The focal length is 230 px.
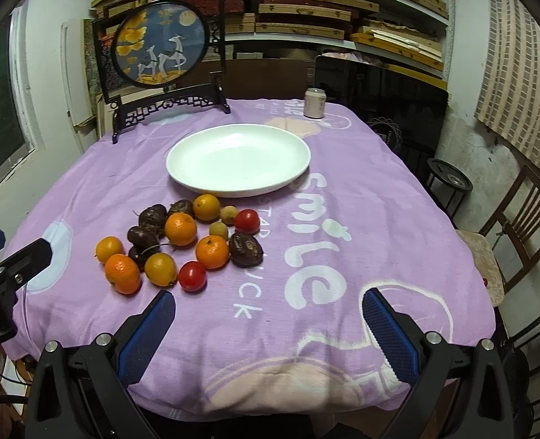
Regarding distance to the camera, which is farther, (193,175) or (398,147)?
(398,147)

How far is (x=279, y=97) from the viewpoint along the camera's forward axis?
4.050ft

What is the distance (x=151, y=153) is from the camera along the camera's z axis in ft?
1.475

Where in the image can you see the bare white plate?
[295,171]

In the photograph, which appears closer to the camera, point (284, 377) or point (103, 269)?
point (284, 377)

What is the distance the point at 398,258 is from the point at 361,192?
0.140 m

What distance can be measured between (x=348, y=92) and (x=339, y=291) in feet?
4.265

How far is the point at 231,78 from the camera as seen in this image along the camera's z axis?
45.76 inches

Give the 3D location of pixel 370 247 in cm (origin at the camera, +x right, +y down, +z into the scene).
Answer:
(12.8, 3.5, 26.6)

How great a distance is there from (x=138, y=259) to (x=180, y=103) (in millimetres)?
614

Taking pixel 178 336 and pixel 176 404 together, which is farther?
pixel 178 336

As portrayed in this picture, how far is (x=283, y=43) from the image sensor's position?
1078 mm

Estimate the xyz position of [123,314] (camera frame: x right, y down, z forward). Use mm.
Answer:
(-156, 99, 186)

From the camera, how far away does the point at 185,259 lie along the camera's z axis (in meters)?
0.252

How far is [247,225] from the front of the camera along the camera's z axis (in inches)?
10.67

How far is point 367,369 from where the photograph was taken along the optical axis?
15.4cm

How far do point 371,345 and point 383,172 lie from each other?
1.109 ft

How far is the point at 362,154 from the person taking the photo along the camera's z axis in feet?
1.477
